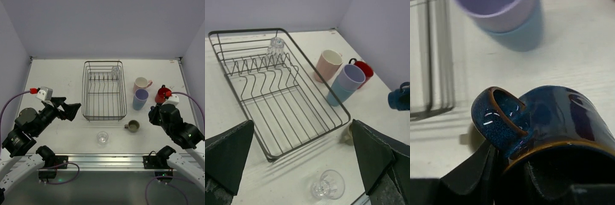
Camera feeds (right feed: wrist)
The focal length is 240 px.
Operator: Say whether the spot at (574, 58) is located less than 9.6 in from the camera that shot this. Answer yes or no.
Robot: no
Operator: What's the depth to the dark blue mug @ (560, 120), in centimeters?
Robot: around 10.8 cm
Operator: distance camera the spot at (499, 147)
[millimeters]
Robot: around 105 mm
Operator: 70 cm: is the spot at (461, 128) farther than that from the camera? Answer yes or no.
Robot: no
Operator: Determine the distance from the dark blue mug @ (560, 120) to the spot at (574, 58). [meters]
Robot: around 0.243 m
